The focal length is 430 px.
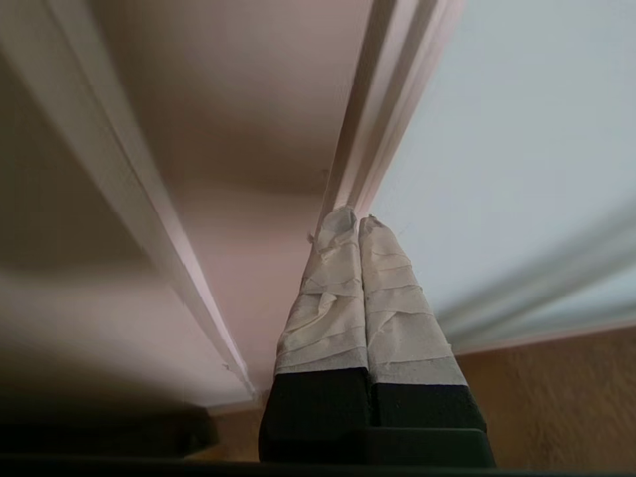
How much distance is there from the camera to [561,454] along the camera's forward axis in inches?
34.06

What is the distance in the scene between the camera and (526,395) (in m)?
0.907

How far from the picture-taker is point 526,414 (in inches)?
35.06

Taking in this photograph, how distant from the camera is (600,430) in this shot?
2.935ft

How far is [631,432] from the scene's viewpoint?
90.3 cm

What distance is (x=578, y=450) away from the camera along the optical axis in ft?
2.857

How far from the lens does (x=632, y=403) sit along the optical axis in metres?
0.938
